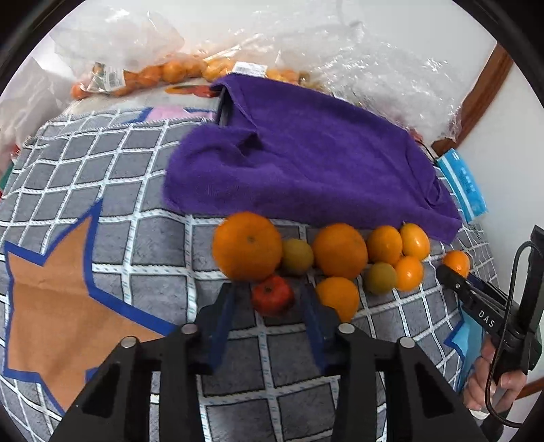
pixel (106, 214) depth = 11.8cm
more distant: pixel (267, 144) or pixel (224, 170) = Pixel (267, 144)
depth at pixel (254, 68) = 24.2cm
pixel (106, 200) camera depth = 12.4cm
